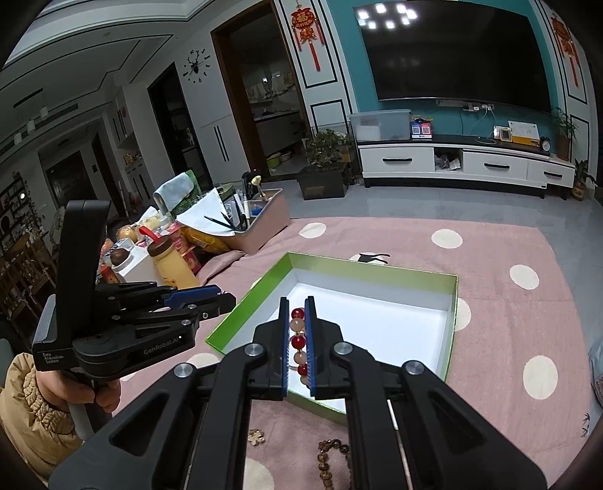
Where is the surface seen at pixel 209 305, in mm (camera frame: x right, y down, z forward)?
(-75, 52, 182)

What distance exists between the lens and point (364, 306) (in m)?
0.342

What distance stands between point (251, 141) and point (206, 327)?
2.654m

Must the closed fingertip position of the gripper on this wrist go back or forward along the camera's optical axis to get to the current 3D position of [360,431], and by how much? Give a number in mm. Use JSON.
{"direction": "back", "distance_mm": 89}

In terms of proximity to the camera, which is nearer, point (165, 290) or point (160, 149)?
point (165, 290)

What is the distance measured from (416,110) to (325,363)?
2.100 meters

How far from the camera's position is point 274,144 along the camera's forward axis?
10.592 ft

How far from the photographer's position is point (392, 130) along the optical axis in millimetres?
1487

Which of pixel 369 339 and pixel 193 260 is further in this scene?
pixel 193 260

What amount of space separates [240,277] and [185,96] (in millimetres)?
3160

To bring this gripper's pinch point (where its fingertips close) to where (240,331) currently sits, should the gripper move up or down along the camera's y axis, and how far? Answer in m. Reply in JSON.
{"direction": "down", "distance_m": 0.091}

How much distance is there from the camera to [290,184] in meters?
2.447

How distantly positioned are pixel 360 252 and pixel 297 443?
36.6 centimetres

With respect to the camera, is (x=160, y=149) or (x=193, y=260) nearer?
(x=193, y=260)

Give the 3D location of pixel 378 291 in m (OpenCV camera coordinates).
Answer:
(0.122, 0.070, 0.332)

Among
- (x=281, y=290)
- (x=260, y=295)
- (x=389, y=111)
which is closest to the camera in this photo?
(x=260, y=295)

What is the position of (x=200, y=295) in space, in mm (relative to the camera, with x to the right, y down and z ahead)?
(-90, 46, 196)

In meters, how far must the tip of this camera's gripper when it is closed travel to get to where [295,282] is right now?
0.293

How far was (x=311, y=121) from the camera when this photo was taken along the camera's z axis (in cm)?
199.7

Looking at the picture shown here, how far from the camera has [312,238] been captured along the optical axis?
554mm

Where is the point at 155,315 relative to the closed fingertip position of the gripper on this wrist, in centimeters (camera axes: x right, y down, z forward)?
(-10.2, 1.4, 0.7)

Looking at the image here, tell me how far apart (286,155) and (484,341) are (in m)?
3.662

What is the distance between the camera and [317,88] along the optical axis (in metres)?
1.762

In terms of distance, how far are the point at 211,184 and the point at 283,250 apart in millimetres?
3095

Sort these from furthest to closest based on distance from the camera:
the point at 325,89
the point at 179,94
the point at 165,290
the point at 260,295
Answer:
the point at 179,94
the point at 325,89
the point at 260,295
the point at 165,290

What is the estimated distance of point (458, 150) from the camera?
1367 mm

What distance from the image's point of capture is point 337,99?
1756mm
